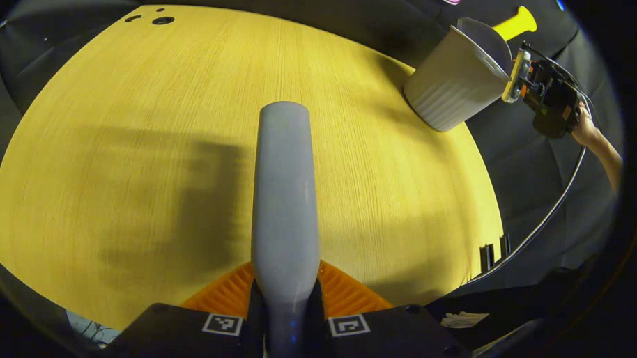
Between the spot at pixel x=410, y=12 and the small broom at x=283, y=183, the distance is 632 mm.
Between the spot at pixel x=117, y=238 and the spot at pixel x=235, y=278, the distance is 157 mm.
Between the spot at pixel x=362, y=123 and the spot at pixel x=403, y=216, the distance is 190 mm.
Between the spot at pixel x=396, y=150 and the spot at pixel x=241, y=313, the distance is 373 mm.
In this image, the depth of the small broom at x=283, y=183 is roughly 123 mm.
